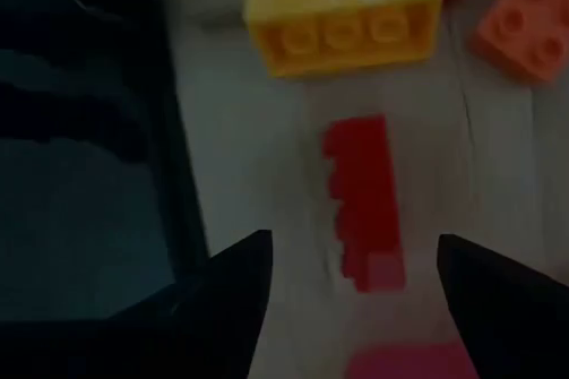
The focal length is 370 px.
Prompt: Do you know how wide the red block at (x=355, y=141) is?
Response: 0.020 m wide.

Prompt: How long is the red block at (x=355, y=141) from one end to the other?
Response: Around 0.063 m long.

